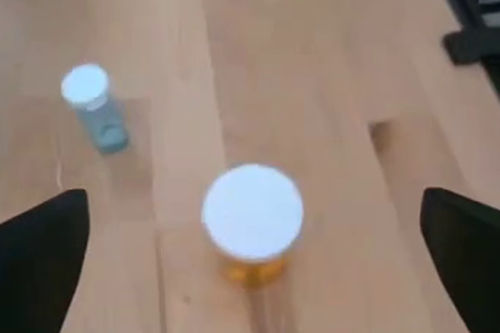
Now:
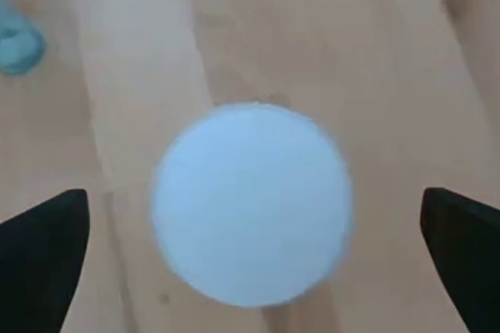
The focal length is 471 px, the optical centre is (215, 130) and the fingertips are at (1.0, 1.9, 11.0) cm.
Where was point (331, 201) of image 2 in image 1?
[293, 219]
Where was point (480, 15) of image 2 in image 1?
[394, 150]
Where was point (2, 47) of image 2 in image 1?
[106, 135]
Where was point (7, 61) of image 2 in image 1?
[107, 144]
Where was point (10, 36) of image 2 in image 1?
[111, 130]
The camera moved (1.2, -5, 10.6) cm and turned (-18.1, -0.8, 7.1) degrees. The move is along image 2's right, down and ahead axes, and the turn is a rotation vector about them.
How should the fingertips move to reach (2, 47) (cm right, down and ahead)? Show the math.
Same point in image 1: (106, 135)
Lens distortion: small
Without the rotation = (106, 135) rotated by (18.1, 0.8, -7.1) degrees = (100, -4)
Disparity in x = 100 − 2 = 98 px
Pixels from centre = 100 − 215 = -115 px
Depth = (focal length × move right − pixels from centre × move ahead) / disparity = (471 × 1.2 − (-115) × 10.6) / 98 = (565.2 − (-1219)) / 98 = 1784.2 / 98 = 18.2 cm
Right of the camera = (x − centre x) × depth / focal length = (2 − 215) × 18.2 / 471 = -8.2 cm
Down from the camera = (y − centre y) × depth / focal length = (47 − 130) × 18.2 / 471 = -3.2 cm
Offset = (right, down, depth) − fingertips = (-8.2, -3.2, 18.2) − (1.0, 1.9, 11.0) = (-9.2, -5.1, 7.2) cm
If I closed now, would that point be between the fingertips? no
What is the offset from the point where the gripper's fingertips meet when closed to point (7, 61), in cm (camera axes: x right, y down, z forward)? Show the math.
Same point in image 1: (107, 144)
Lens distortion: small
Without the rotation = (107, 144) rotated by (18.1, 0.8, -7.1) degrees = (103, 6)
Disparity in x = 103 − 7 = 96 px
Pixels from centre = 103 − 215 = -112 px
Depth = (focal length × move right − pixels from centre × move ahead) / disparity = (471 × 1.2 − (-112) × 10.6) / 96 = (565.2 − (-1187.2)) / 96 = 1752.4 / 96 = 18.3 cm
Right of the camera = (x − centre x) × depth / focal length = (7 − 215) × 18.3 / 471 = -8.1 cm
Down from the camera = (y − centre y) × depth / focal length = (61 − 130) × 18.3 / 471 = -2.7 cm
Offset = (right, down, depth) − fingertips = (-8.1, -2.7, 18.3) − (1.0, 1.9, 11.0) = (-9.1, -4.6, 7.3) cm
If I closed now, would that point be between the fingertips? no
